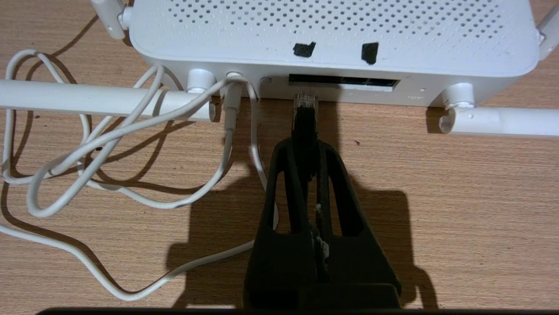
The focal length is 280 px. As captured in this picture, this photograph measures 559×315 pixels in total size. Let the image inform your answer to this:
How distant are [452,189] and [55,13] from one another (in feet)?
0.883

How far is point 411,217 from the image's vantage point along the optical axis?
0.152 m

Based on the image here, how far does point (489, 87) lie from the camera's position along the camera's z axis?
0.477ft

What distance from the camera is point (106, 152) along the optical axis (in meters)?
0.106

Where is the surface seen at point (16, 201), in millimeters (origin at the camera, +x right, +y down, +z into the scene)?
(-141, 22, 151)

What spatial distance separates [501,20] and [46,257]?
0.259 meters

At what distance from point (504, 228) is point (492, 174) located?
1.16 inches

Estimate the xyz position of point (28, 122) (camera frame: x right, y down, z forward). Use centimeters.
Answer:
(-14.6, -2.2, 16.3)

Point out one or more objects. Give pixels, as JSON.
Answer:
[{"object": "thick black ethernet cable", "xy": [304, 124]}]

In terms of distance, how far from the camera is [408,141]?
16.4 centimetres

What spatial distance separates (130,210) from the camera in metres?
0.150

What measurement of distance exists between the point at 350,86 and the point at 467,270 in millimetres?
112

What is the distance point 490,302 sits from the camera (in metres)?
0.139

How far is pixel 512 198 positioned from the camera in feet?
0.508

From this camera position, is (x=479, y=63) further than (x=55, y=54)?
No

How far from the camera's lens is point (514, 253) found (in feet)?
0.481
